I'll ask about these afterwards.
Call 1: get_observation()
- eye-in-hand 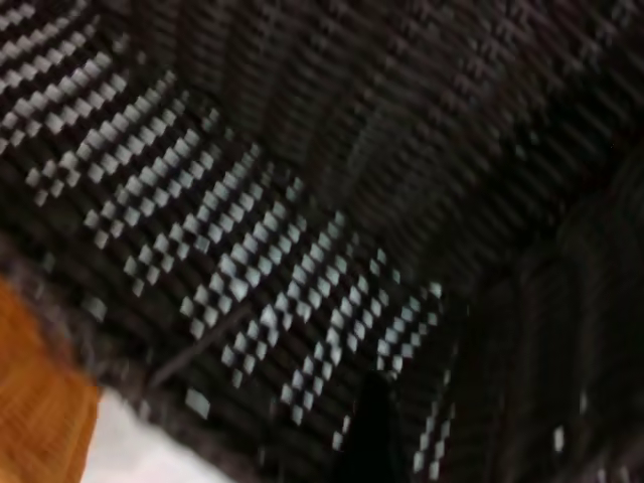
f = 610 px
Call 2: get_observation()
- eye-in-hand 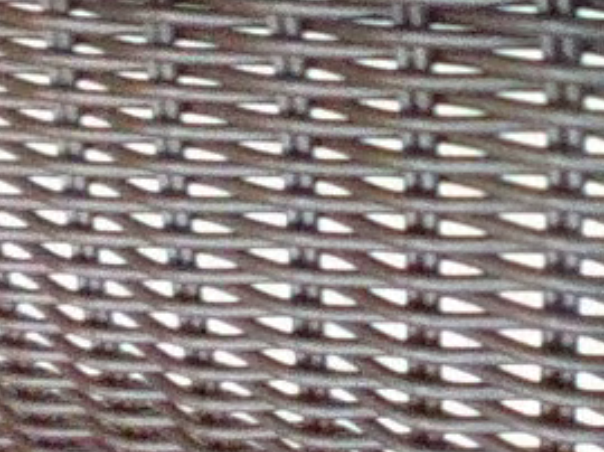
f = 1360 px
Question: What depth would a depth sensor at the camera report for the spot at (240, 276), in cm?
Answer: 22.7

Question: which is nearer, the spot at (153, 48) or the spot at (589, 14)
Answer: spot at (589, 14)

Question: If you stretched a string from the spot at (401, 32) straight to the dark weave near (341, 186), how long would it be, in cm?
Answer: 2.8

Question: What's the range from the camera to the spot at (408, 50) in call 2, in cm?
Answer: 20.1

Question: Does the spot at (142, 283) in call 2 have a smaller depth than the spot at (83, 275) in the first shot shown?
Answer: Nope.

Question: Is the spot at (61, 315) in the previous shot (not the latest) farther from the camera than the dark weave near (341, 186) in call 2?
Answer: Nope.

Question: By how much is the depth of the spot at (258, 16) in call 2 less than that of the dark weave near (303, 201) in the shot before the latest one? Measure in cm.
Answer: 3.3

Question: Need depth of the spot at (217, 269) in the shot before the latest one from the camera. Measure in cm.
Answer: 21.4

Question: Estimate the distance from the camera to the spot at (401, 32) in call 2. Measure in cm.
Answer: 20.1

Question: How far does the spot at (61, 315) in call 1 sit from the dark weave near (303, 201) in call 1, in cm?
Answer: 10.0

